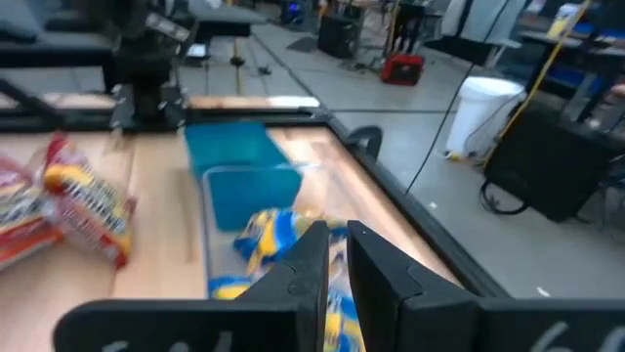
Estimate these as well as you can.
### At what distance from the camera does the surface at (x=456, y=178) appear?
2.20 m

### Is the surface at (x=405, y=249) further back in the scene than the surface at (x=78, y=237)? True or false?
True

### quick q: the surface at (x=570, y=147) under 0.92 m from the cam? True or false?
False

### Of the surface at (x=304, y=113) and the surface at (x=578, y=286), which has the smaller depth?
The surface at (x=304, y=113)

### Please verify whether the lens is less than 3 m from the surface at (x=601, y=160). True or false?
True

